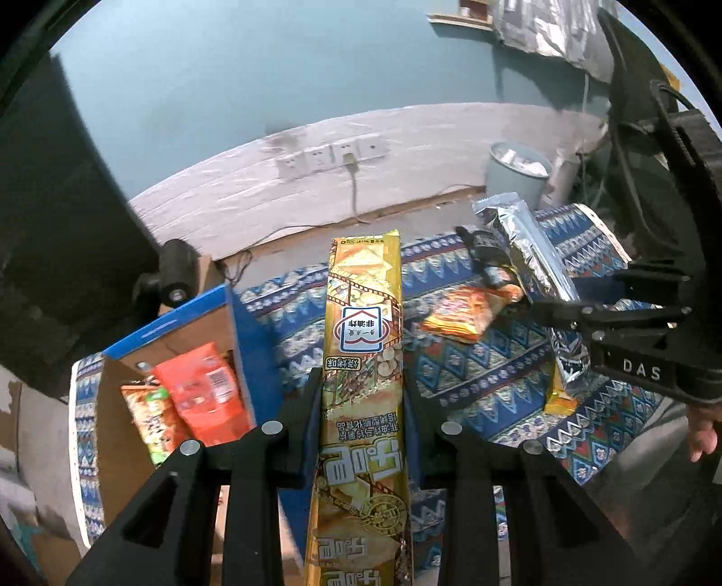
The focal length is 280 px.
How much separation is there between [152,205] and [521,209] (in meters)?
0.956

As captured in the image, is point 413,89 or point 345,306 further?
point 413,89

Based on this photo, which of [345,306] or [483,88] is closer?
[345,306]

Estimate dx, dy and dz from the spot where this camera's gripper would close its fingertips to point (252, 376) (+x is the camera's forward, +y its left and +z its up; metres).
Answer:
(0.092, 0.092, -0.028)

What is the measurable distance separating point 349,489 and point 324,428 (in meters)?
0.026

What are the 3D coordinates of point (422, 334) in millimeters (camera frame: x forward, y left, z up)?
(333, -77, -38)

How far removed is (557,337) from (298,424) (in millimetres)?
175

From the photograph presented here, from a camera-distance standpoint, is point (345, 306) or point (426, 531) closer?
point (345, 306)

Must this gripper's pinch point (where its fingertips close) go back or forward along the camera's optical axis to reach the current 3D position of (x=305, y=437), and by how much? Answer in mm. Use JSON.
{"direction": "back", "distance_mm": 51}

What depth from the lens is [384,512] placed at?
8.1cm

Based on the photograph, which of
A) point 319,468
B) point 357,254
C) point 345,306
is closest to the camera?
point 319,468

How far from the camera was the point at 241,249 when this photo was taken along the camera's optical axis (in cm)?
93.5

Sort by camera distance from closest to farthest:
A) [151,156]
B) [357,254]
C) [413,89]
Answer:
[357,254] < [151,156] < [413,89]

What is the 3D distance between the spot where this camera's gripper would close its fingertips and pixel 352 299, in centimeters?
3.7

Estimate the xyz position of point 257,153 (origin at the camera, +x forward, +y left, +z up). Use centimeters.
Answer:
(68.0, 29.5, 43.8)

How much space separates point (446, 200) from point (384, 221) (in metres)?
0.278

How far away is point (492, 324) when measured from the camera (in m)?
0.339

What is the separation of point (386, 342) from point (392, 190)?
924 mm

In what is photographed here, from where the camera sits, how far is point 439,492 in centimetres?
22.0

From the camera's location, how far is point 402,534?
7.6 centimetres

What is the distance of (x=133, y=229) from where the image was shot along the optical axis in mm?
632

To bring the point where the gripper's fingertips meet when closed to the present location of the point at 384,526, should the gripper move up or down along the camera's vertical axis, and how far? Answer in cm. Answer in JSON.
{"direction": "down", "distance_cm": 4.7}

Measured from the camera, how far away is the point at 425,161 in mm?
858

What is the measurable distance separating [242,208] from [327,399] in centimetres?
87.1

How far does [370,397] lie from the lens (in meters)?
0.103

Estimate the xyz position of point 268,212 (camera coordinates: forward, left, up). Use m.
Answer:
(0.854, 0.303, 0.306)

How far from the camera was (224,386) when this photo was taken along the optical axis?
0.732ft
